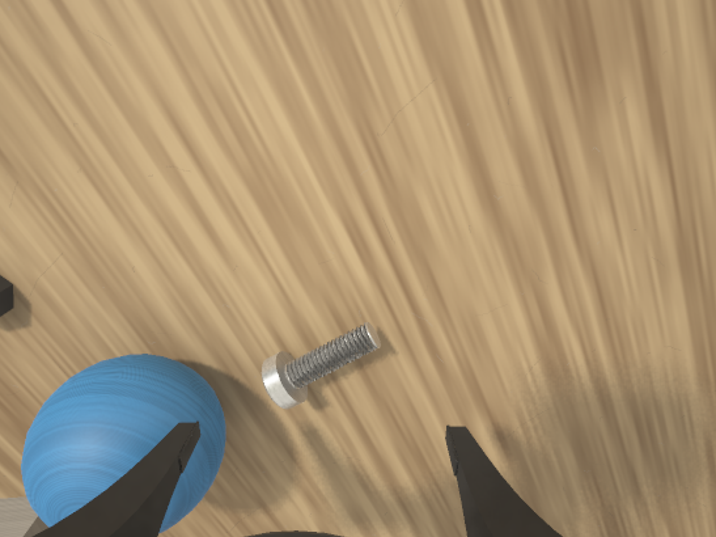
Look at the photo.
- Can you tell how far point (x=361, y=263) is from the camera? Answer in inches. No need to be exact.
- Roughly 7 inches.
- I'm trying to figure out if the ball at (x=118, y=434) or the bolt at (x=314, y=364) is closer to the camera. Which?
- The ball.
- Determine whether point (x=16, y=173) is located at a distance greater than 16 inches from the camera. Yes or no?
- No.
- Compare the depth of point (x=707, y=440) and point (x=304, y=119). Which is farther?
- Point (x=707, y=440).
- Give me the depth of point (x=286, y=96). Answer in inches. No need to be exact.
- Roughly 6 inches.
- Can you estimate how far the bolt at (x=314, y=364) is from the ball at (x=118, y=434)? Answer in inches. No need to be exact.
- Roughly 3 inches.
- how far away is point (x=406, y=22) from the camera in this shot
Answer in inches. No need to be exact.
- Roughly 6 inches.
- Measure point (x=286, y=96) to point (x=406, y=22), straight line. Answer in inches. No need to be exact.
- Roughly 2 inches.
